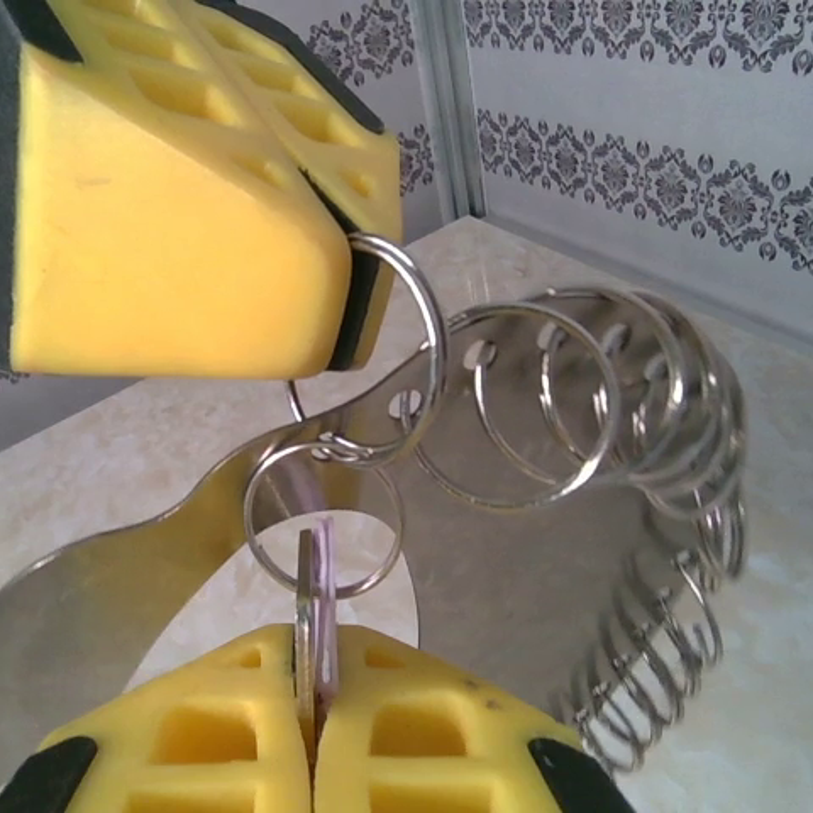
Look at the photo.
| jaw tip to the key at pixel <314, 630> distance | 2.1cm |
